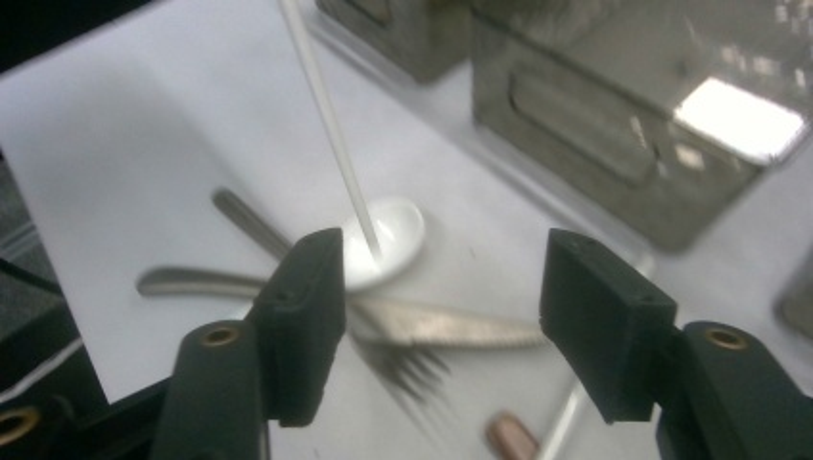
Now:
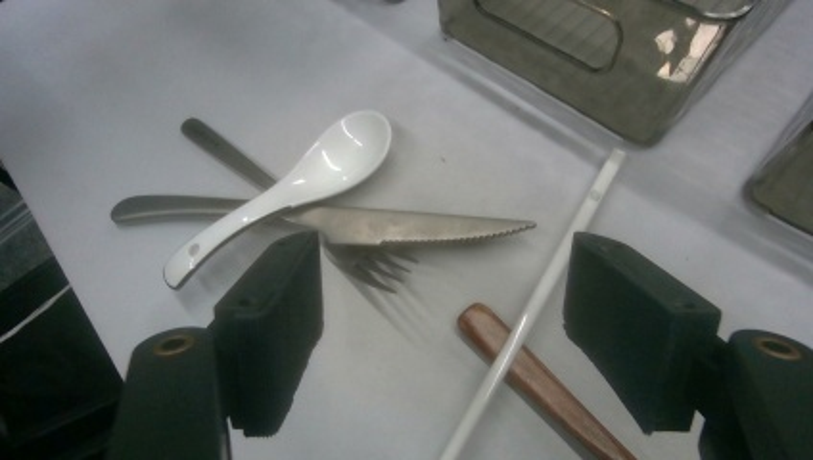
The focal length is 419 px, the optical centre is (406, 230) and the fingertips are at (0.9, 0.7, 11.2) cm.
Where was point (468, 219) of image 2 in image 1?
[498, 321]
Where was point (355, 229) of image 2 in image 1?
[385, 323]
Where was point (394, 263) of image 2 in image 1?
[424, 366]
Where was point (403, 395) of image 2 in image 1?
out of view
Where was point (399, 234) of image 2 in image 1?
[429, 332]
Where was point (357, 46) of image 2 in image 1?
[389, 127]
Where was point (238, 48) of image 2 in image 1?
[273, 119]
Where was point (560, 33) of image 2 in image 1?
[589, 131]
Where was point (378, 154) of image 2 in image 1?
[409, 246]
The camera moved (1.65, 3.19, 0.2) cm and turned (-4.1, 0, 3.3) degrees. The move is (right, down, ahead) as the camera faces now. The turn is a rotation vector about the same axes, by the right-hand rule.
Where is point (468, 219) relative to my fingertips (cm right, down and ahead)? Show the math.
In image 1: (498, 321)
Lens distortion: small
With the camera's turn undone = (498, 321) rotated by (4.1, 0, -3.3) degrees = (501, 285)
Disparity in y = 285 - 219 = 66 px
Pixels from centre = 285 - 230 = 55 px
Depth = (focal length * move down - pixels from centre * move ahead) / disparity = (419 * 3.19 - 55 * 0.2) / 66 = (1336.61 - 11) / 66 = 1325.61 / 66 = 20.1 cm
Right of the camera = (x - centre x) * depth / focal length = (468 - 406) * 20.1 / 419 = 3.0 cm
Down from the camera = (y - centre y) * depth / focal length = (219 - 230) * 20.1 / 419 = -0.5 cm
Offset = (right, down, depth) - fingertips = (3.0, -0.5, 20.1) - (0.9, 0.7, 11.2) = (2.1, -1.2, 8.9) cm
Is that point where the fingertips would close? no
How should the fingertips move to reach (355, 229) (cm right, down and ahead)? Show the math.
In image 1: (385, 323)
Lens distortion: small
With the camera's turn undone = (385, 323) rotated by (4.1, 0, -3.3) degrees = (390, 293)
Disparity in y = 293 - 229 = 64 px
Pixels from centre = 293 - 230 = 63 px
Depth = (focal length * move down - pixels from centre * move ahead) / disparity = (419 * 3.19 - 63 * 0.2) / 64 = (1336.61 - 12.6) / 64 = 1324.01 / 64 = 20.7 cm
Right of the camera = (x - centre x) * depth / focal length = (355 - 406) * 20.7 / 419 = -2.5 cm
Down from the camera = (y - centre y) * depth / focal length = (229 - 230) * 20.7 / 419 = 0.0 cm
Offset = (right, down, depth) - fingertips = (-2.5, 0.0, 20.7) - (0.9, 0.7, 11.2) = (-3.4, -0.7, 9.5) cm
Is that point where the fingertips would close? no
